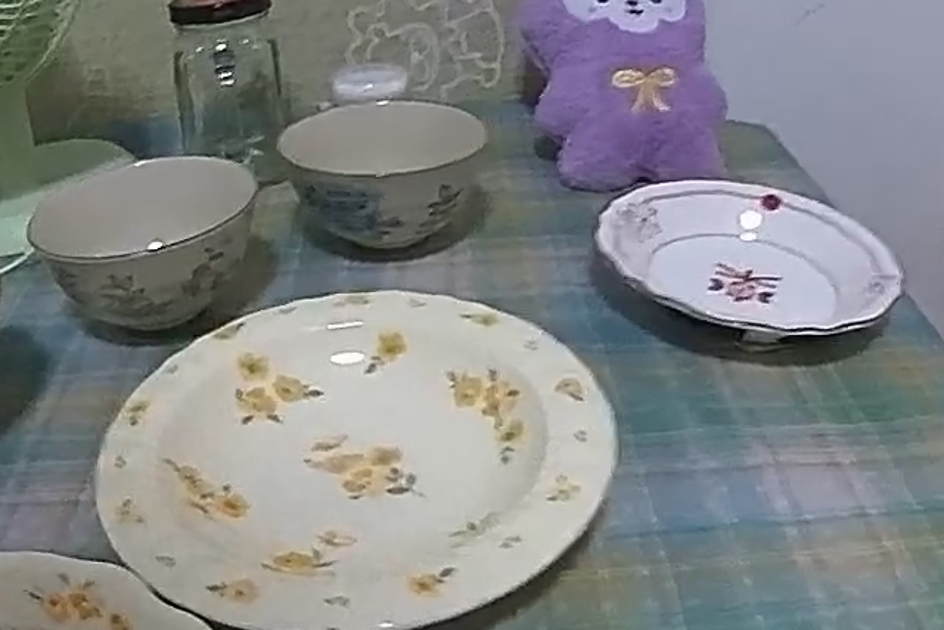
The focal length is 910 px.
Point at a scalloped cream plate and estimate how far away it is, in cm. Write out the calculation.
Location: (368, 459)
Endpoints: (99, 501), (613, 428)
Span in the image = sqrt((613 - 99)^2 + (501 - 428)^2) = 519 px
True span ≈ 20.4 cm
Depth = focal length * true span / span in the image = 910 * 20.4 / 519 = 35.8 cm
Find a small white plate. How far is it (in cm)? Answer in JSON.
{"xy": [752, 260], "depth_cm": 52.4}
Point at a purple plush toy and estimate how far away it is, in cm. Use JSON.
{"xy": [614, 21], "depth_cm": 58.6}
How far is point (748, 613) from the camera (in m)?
0.325
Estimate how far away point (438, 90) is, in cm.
72.4
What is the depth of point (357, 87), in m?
0.591
